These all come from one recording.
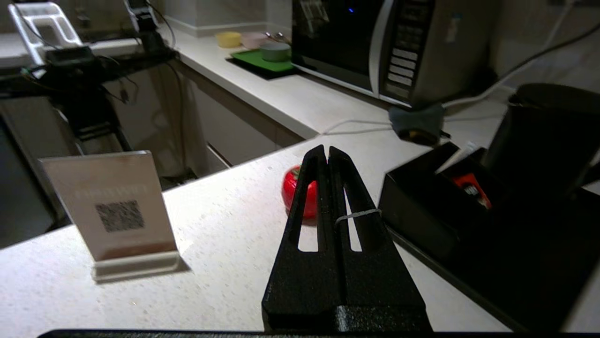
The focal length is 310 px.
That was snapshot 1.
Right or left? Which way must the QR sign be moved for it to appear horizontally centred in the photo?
right
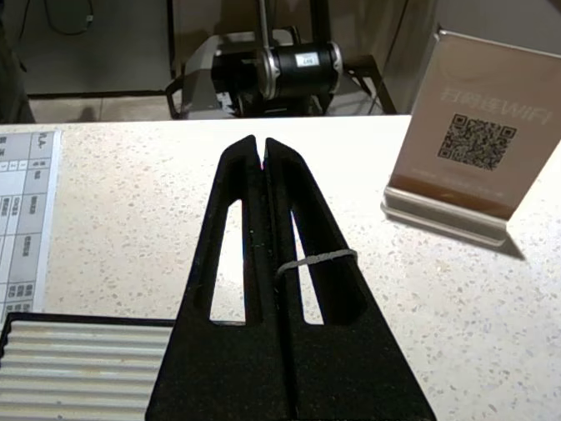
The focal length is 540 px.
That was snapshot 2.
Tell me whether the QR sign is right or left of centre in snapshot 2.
right
